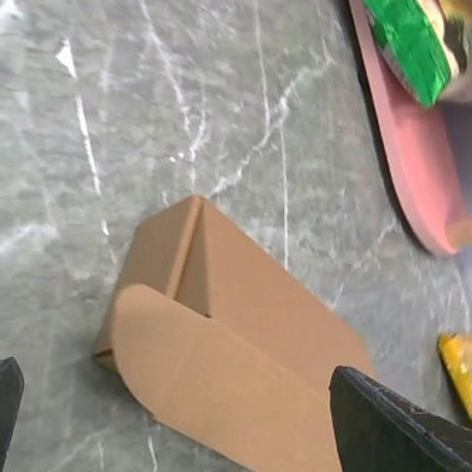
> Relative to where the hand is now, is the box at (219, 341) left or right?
Right, judging by the image.
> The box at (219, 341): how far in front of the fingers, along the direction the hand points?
6.6 centimetres in the pointing direction.
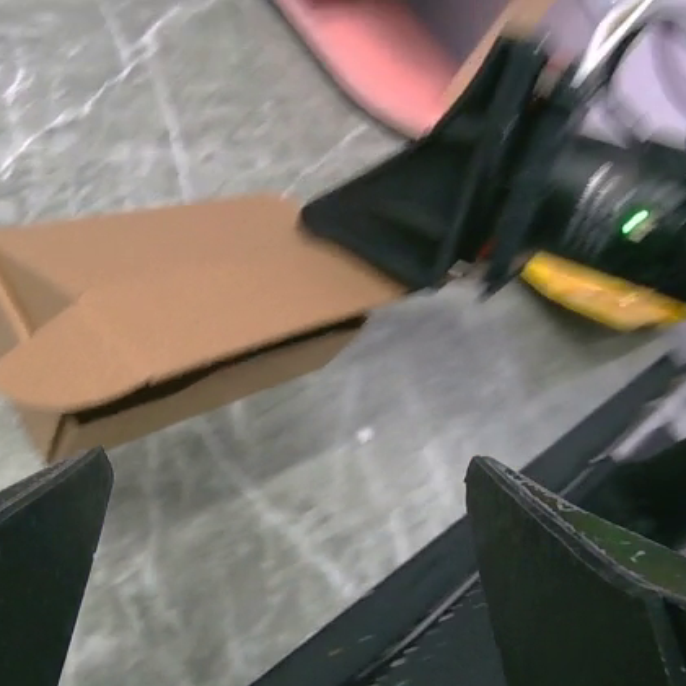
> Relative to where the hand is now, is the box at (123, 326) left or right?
Left, judging by the image.
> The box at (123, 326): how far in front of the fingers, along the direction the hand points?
7.5 centimetres in the pointing direction.
